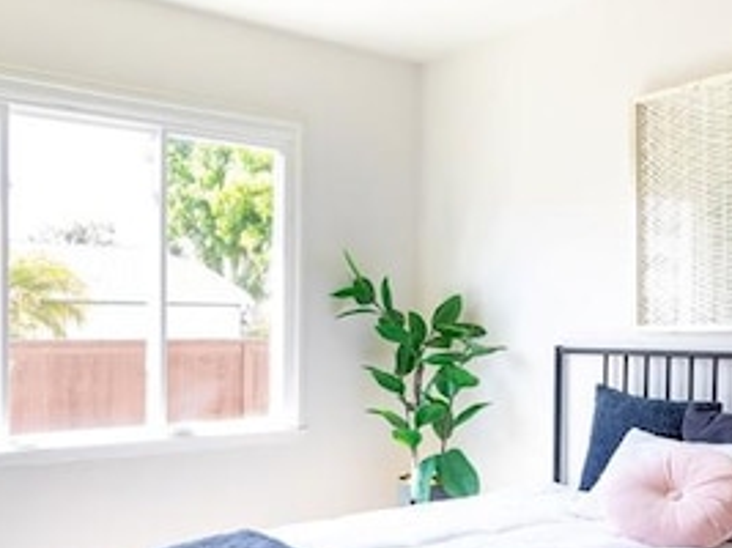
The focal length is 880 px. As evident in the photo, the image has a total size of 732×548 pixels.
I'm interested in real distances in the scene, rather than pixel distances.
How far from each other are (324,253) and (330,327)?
1.15 feet

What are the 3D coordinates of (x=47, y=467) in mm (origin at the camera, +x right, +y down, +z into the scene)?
(-1241, 751, 3245)

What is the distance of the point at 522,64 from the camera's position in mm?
4150

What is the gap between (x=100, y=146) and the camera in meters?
3.59

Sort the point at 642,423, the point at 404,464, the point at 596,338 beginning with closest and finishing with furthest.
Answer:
the point at 642,423 < the point at 596,338 < the point at 404,464

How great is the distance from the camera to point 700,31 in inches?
138

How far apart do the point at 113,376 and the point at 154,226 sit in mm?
667

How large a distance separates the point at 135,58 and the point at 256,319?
1.23 meters

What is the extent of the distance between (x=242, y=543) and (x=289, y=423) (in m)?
1.70

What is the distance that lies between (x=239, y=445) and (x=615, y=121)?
2.05 meters

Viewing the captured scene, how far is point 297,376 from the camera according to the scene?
4054 mm

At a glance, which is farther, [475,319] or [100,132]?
[475,319]

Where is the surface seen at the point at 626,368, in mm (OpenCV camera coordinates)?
(1009, 388, 3575)

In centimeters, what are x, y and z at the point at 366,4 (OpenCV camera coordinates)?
(-2, -109, 380)

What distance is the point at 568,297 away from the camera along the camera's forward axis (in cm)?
386

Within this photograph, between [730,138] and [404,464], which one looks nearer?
[730,138]

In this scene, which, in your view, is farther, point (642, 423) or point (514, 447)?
point (514, 447)

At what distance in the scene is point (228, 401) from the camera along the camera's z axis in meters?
3.90

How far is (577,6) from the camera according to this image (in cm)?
392

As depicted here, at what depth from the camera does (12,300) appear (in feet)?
10.7

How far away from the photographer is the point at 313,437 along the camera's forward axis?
4096mm

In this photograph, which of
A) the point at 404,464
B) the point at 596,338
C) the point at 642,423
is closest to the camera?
the point at 642,423

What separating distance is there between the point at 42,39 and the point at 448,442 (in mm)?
2530
